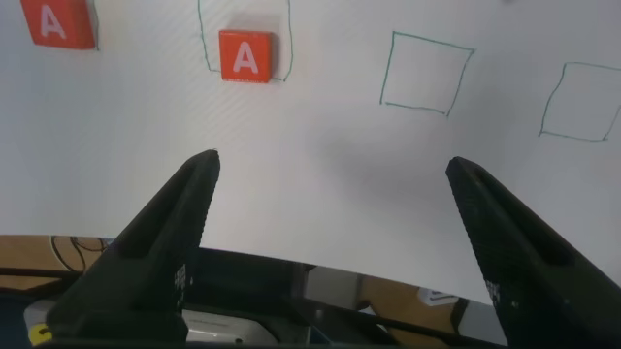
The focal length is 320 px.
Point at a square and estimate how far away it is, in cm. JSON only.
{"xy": [428, 62], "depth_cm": 20.1}
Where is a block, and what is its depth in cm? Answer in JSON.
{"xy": [245, 45], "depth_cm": 18.9}
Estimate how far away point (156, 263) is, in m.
0.075
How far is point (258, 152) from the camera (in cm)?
23.9
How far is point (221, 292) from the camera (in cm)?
35.1
